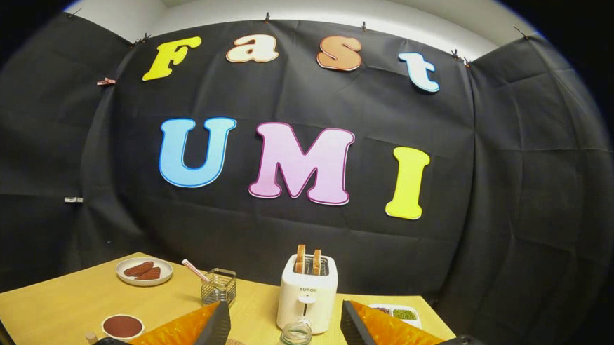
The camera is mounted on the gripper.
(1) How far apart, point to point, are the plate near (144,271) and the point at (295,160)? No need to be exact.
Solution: Roughly 0.66 metres.
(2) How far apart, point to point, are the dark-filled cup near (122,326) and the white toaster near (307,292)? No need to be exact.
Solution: Roughly 0.35 metres.
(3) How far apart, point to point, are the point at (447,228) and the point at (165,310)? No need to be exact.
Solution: Roughly 0.99 metres.
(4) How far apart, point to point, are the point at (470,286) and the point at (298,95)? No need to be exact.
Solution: Roughly 1.12 metres.
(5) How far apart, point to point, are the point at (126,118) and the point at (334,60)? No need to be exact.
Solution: Roughly 0.99 metres.
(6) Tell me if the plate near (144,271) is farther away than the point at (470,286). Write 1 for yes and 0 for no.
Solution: 0
